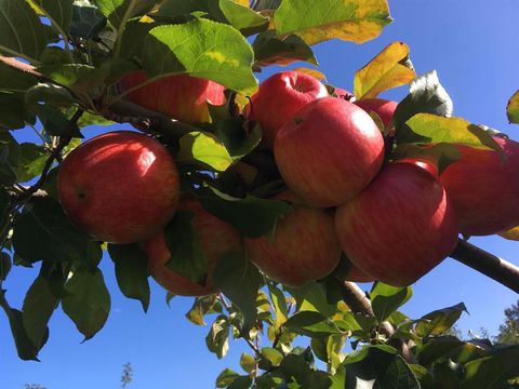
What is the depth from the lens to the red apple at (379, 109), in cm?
35.3
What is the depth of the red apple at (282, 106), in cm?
33.5
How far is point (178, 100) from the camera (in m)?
0.327
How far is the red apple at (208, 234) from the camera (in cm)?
32.3
